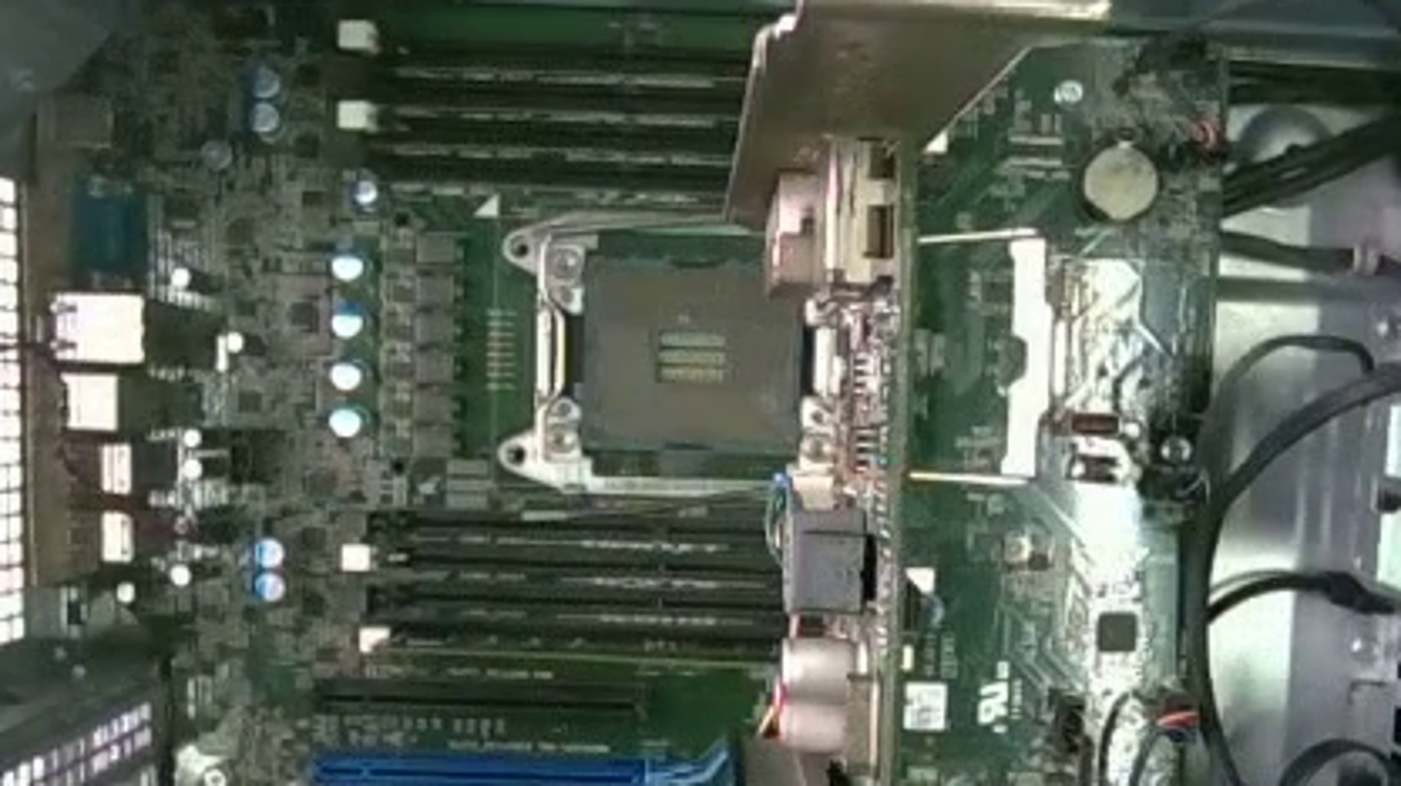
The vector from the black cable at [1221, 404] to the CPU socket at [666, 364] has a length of six inches.
